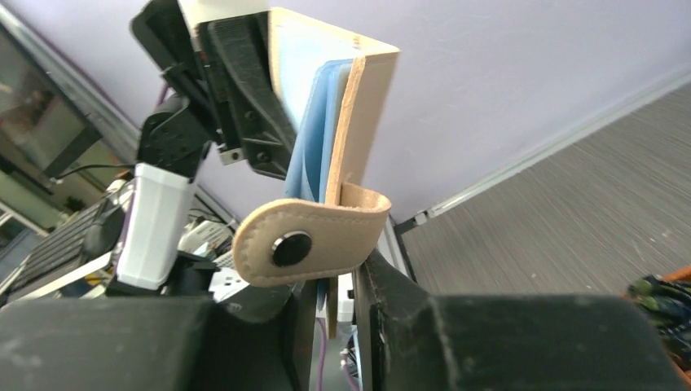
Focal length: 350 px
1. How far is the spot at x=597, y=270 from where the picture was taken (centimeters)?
It's 46.6 centimeters away.
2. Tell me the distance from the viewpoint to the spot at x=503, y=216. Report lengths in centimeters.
Looks like 61.7 centimeters.
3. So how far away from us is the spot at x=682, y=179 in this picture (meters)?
Somewhere near 0.487 meters.
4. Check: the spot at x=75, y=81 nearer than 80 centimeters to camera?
Yep
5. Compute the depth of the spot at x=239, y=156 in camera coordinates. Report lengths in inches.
Looks like 10.3 inches.
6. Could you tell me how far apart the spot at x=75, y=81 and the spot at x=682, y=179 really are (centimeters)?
About 94.2 centimeters apart.
